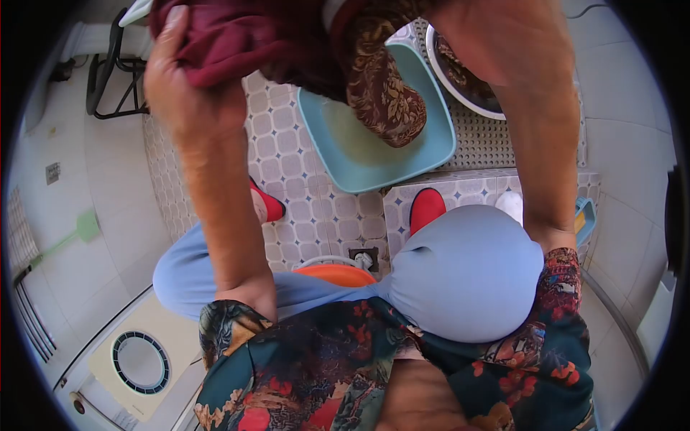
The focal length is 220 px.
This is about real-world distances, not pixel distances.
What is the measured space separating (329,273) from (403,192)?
0.266 meters

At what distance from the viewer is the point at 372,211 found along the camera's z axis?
662mm

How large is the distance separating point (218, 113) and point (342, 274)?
470 mm

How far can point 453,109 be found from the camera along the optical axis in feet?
1.635

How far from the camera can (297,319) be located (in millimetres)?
231

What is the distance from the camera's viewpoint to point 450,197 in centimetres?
49.2

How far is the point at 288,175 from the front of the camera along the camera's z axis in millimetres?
666

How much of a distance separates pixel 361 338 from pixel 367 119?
246 millimetres

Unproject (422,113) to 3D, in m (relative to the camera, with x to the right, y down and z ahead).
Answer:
(0.168, -0.232, 0.417)

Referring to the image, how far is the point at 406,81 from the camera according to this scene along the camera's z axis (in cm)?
47.5

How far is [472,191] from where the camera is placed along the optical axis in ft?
1.552

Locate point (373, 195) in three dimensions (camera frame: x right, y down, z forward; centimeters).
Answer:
(8.3, -7.3, 64.6)

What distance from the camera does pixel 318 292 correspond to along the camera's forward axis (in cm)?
42.5

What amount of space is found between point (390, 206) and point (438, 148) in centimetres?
18.6

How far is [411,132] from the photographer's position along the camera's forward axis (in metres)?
0.433

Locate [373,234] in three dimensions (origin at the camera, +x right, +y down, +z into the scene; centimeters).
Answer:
(8.9, 4.4, 68.8)
